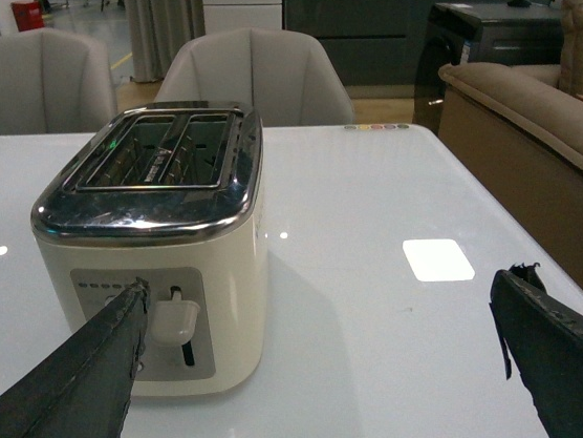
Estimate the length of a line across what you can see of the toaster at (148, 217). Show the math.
True size ≈ 26.9 cm
Edges: (144, 107), (155, 395)
Apparent size = √((155 - 144)² + (395 - 107)²) = 288 px
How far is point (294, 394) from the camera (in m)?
0.360
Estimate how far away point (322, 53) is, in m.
1.016
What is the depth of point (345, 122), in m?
0.958
